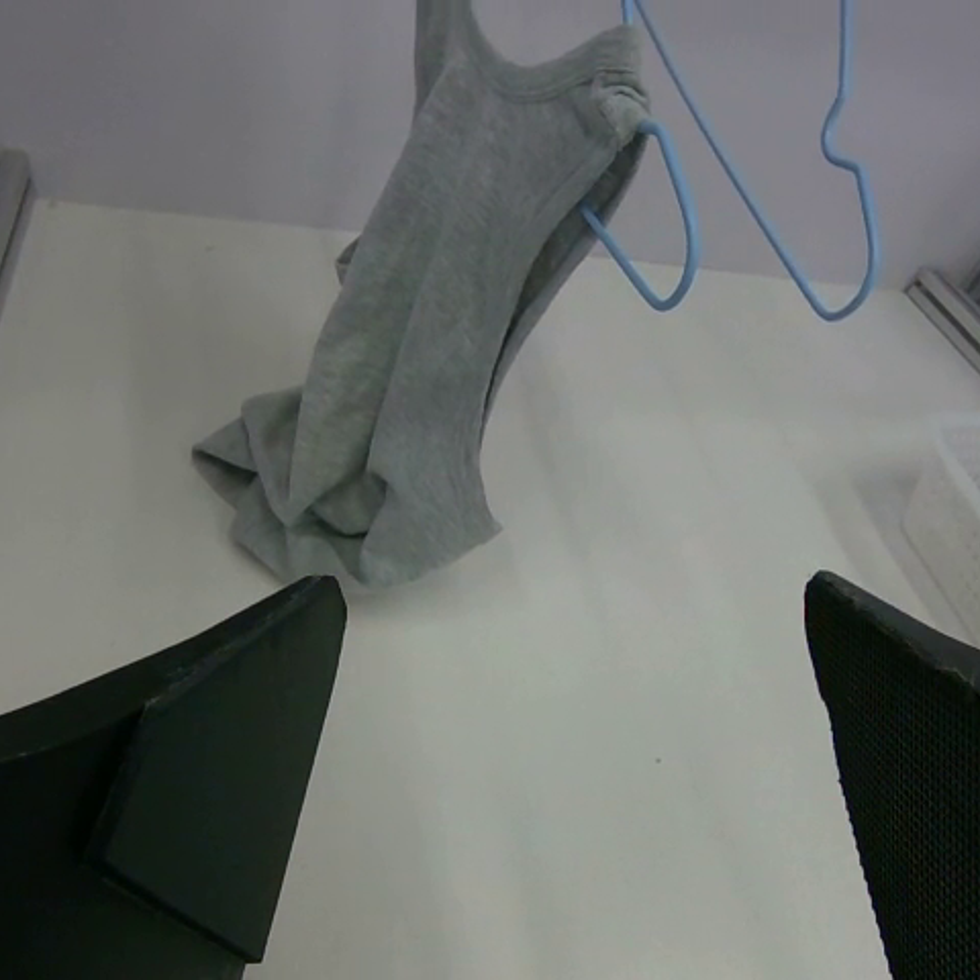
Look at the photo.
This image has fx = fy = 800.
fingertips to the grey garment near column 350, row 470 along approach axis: 23.2 cm
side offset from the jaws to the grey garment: left: 12.9 cm
